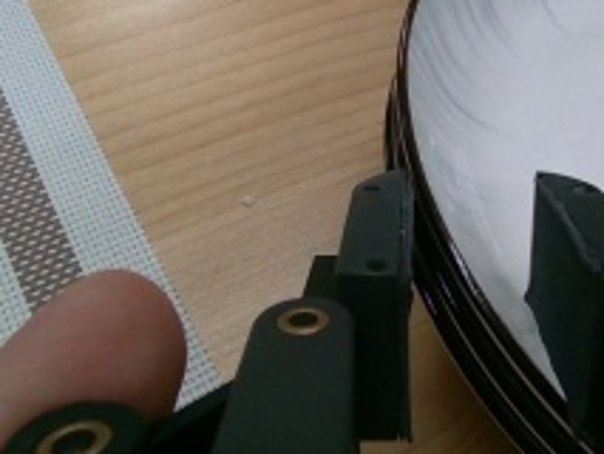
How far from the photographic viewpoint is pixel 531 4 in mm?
161

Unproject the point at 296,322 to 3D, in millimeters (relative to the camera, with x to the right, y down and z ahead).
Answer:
(0, 10, 70)

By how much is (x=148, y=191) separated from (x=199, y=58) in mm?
45

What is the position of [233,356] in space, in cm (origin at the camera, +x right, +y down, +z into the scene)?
(-1.3, 2.6, 13.3)

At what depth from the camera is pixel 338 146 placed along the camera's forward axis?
0.531 feet

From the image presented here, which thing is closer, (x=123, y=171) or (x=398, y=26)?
(x=123, y=171)

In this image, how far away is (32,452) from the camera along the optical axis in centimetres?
5.9

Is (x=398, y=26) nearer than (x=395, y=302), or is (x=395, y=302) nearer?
(x=395, y=302)

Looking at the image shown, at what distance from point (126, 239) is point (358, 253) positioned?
8.3 centimetres

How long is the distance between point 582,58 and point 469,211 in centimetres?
7.2

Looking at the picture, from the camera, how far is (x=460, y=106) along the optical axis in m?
0.146

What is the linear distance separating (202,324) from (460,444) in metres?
0.059

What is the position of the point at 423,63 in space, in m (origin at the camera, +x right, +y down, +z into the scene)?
(0.027, -0.036, 0.130)

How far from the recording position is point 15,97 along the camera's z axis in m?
0.163

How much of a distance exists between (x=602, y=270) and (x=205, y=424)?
4.7 centimetres

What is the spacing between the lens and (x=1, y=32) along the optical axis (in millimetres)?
174

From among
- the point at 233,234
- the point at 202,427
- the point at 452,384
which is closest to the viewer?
the point at 202,427

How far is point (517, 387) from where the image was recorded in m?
0.080

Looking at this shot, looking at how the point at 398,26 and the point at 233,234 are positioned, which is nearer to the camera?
the point at 233,234

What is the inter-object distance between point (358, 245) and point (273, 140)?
89 mm

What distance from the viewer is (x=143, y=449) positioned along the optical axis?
2.39 inches

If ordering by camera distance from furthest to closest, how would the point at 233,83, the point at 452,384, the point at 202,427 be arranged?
the point at 233,83 → the point at 452,384 → the point at 202,427

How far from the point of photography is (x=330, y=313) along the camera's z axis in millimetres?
69
